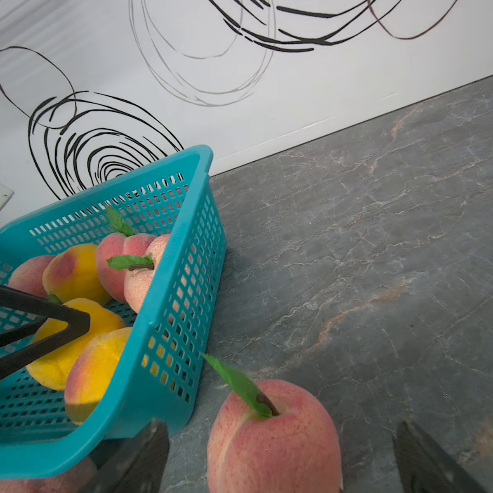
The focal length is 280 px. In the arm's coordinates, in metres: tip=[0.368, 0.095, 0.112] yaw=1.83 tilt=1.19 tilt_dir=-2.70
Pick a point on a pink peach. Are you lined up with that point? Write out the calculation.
Pink peach: at (271, 444)
Going straight down, the gripper lands at: (338, 434)
Offset right in the image ≈ -0.024 m
Offset up in the image ≈ -0.006 m
Image right, in the arm's axes = (cos(yaw), sin(yaw)) = (cos(1.83), sin(1.83)) = (-0.256, 0.967)
Image up, in the arm's axes = (-sin(yaw), cos(yaw)) = (-0.967, -0.256)
Move = offset right × image right + offset up × image up = -0.024 × (-0.256, 0.967) + (-0.006) × (-0.967, -0.256) = (0.012, -0.022) m
New position = tip + move = (0.368, 0.095) + (0.012, -0.022) = (0.380, 0.073) m
Distance to move = √(0.012² + (-0.022)²) = 0.025 m
Lined up (within 0.02 m)? 0.025 ≥ 0.02, so no
